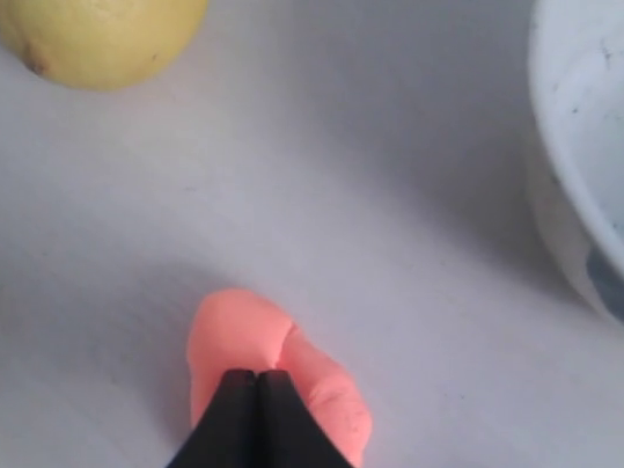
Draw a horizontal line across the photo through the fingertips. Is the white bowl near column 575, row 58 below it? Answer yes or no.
No

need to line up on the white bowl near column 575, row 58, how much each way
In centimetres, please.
Right 8.0 cm and up 6.9 cm

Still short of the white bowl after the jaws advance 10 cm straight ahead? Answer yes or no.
No

